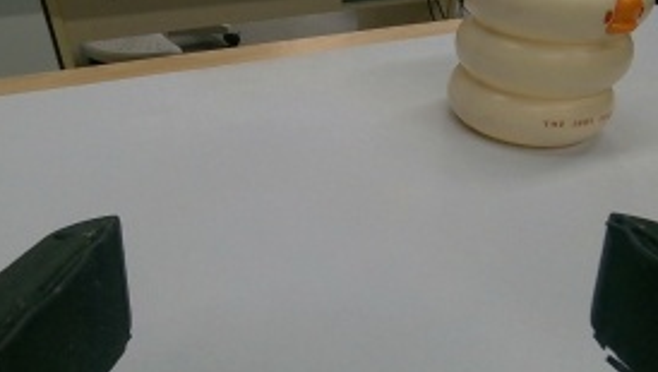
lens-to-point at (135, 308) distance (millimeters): 211
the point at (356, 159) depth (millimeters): 315
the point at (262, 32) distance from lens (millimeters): 2118
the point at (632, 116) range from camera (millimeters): 373
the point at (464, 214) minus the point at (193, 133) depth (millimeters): -65
